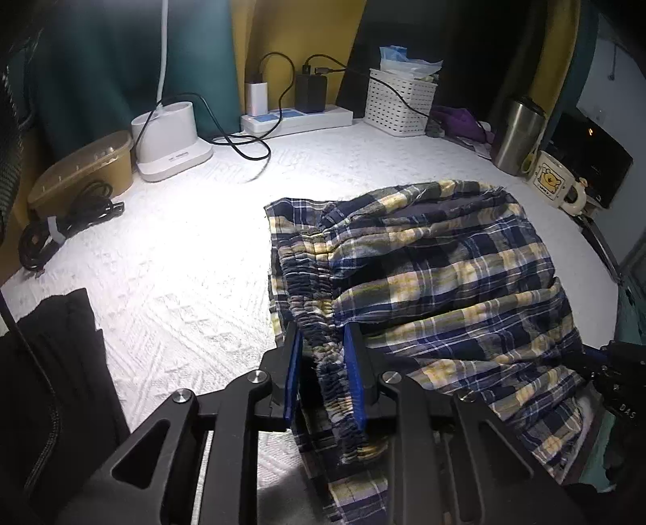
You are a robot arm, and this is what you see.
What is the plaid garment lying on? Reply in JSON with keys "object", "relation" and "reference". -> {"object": "plaid garment", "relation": "on", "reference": "white-covered table"}
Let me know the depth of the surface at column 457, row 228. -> Along the camera's viewing axis, the surface at column 457, row 228 is 15.4 cm out.
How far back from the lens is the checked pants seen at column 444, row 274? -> The checked pants seen at column 444, row 274 is at a depth of 13.7 cm.
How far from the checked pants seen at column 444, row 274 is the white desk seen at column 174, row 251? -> Taking depth into account, the white desk seen at column 174, row 251 and the checked pants seen at column 444, row 274 are 20.2 cm apart.
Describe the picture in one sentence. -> Black gripper jaws with blue edges reach toward a crumpled plaid garment on a white-covered table, with a basket, a mug, cables and other items around the edges.
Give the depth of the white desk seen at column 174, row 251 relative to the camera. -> The white desk seen at column 174, row 251 is at a depth of 17.8 cm.
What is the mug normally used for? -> It is used for drinking beverages such as coffee or tea.
